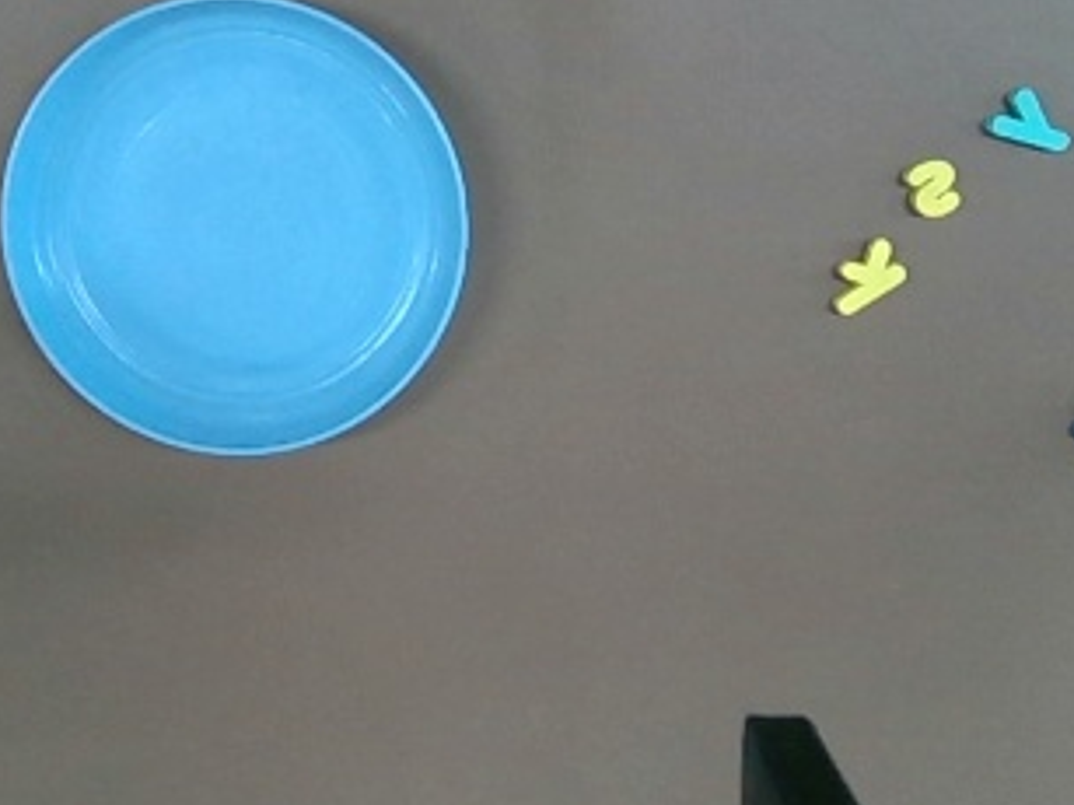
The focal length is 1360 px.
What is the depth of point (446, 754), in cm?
63.4
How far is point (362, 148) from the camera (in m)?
0.586
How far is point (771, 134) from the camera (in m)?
0.591
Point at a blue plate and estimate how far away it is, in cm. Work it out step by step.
Location: (232, 183)
Endpoints: (1, 224), (467, 224)
Size in pixels = 467 - 1 = 466 px
Real size ≈ 19.7 cm
Distance from the camera = focal length × real size / size in pixels = 1360 × 19.7 / 466 = 57.5 cm
